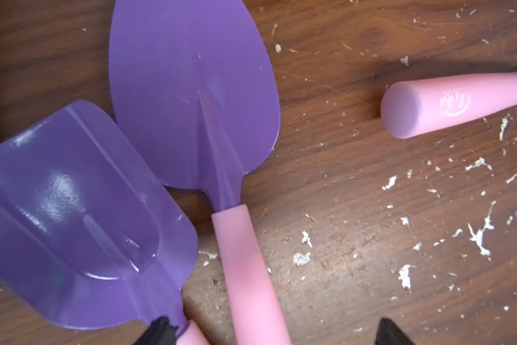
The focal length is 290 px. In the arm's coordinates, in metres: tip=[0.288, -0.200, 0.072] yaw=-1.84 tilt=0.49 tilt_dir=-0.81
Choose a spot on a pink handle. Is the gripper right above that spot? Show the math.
Pink handle: pixel (263, 338)
Where the gripper would land: (251, 278)
Gap right in the picture ≈ 0.004 m
Gap up in the picture ≈ -0.022 m
Picture right, in the arm's axes = (cos(yaw), sin(yaw)) = (cos(-1.84), sin(-1.84)) = (-0.266, -0.964)
Picture up, in the arm's axes = (-sin(yaw), cos(yaw)) = (0.964, -0.266)
Move = gap right × picture right + gap up × picture up = 0.004 × (-0.266, -0.964) + (-0.022) × (0.964, -0.266) = (-0.022, 0.002) m
Target = tip + move = (0.288, -0.200) + (-0.022, 0.002) = (0.266, -0.198) m
Distance to move = √((-0.022)² + 0.002²) = 0.022 m
Lined up (within 0.02 m)? 0.022 ≥ 0.02, so no
